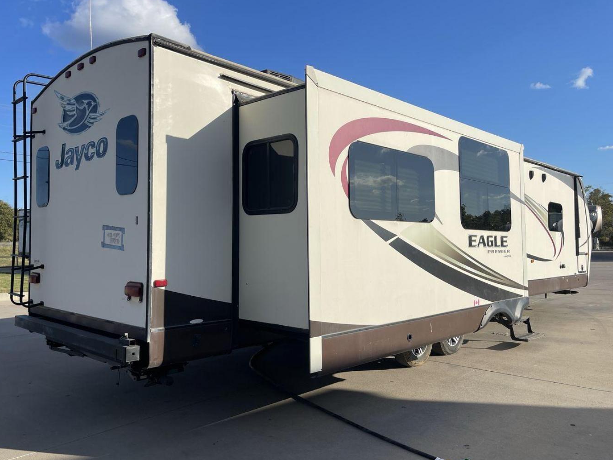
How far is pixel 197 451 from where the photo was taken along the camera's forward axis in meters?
4.02

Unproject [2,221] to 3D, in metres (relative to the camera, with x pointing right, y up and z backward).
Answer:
(-32.98, 0.87, -53.62)

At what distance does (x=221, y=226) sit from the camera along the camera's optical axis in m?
4.58

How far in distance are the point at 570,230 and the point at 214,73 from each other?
8574mm

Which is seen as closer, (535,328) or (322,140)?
(322,140)

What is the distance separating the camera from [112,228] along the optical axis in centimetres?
445

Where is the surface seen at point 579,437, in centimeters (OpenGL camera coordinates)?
(234, -178, -425)

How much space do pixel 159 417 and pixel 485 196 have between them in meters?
4.75

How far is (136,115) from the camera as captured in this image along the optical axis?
4278 millimetres

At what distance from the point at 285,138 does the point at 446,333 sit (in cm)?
302

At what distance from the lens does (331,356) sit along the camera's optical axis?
4.30 metres

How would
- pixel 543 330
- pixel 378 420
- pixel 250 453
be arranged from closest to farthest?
pixel 250 453 → pixel 378 420 → pixel 543 330

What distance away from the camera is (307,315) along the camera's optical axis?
4.15 m

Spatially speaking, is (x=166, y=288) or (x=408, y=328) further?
(x=408, y=328)

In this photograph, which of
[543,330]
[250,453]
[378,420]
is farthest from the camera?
[543,330]

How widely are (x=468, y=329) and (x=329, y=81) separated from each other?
11.8ft

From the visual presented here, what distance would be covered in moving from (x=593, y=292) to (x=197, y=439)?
1460cm

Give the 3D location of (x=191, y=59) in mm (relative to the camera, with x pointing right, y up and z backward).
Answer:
(-1028, 1517, -4422)

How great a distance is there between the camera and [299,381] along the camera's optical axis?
588 centimetres

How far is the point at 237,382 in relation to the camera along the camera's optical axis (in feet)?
19.5

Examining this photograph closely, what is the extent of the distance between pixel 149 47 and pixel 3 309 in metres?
11.1

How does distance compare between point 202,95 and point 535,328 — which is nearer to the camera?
point 202,95

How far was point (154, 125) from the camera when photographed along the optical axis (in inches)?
162
